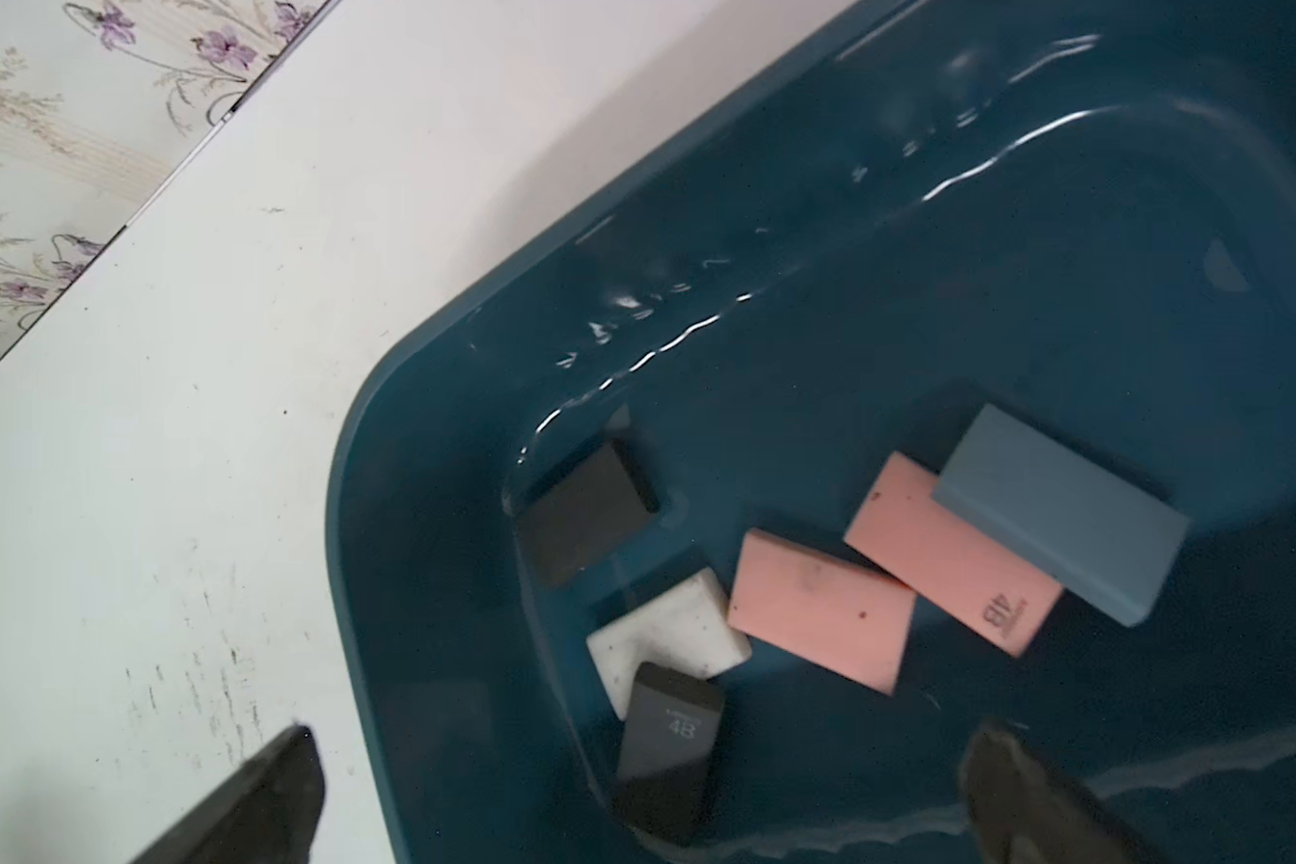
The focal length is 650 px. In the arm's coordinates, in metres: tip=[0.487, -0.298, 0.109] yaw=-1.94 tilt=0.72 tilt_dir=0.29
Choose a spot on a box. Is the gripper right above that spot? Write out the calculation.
Box: at (434, 381)
Spot straight below the gripper: (799, 624)
Error right in the image ≈ -0.084 m
Error up in the image ≈ 0.059 m
Image right, in the arm's axes = (cos(yaw), sin(yaw)) = (cos(-1.94), sin(-1.94)) = (-0.361, -0.933)
Image up, in the arm's axes = (-sin(yaw), cos(yaw)) = (0.933, -0.361)
Move = error right × image right + error up × image up = -0.084 × (-0.361, -0.933) + 0.059 × (0.933, -0.361) = (0.085, 0.057) m
Target = tip + move = (0.487, -0.298) + (0.085, 0.057) = (0.572, -0.241) m
Distance to move = √(0.085² + 0.057²) = 0.102 m
Lined up (within 0.02 m)? 0.102 ≥ 0.02, so no
